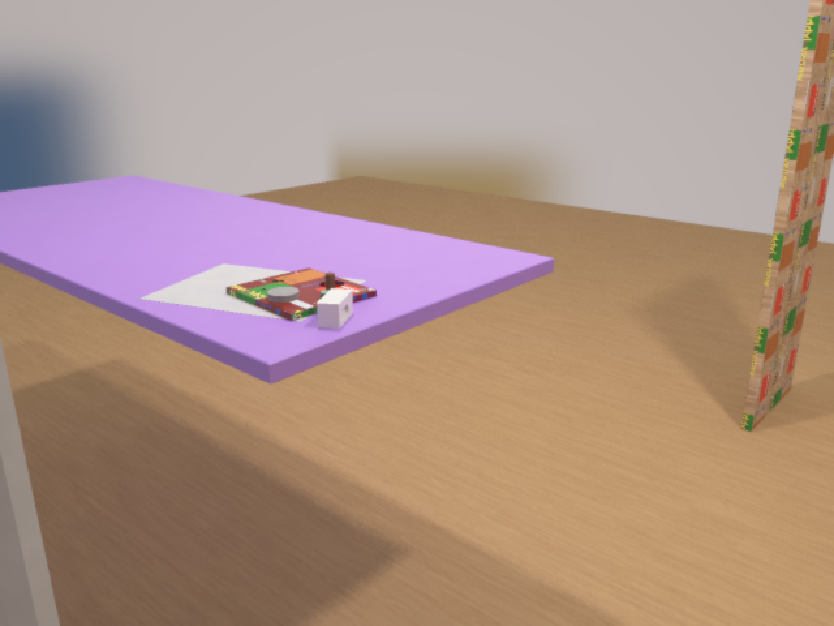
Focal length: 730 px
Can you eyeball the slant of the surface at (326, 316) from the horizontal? 90°
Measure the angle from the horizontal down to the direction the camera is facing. 19°
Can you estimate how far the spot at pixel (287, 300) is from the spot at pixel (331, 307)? 11.5 centimeters
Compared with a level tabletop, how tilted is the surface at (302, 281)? 1°
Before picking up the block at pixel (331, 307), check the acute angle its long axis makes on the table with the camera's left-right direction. 79°
